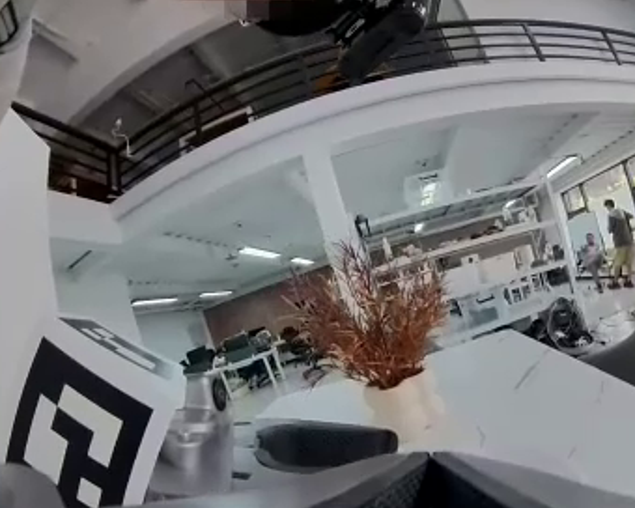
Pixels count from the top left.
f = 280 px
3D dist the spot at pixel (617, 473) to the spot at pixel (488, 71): 3.17 m
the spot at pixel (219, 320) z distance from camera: 7.35 m
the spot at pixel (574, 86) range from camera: 2.03 m
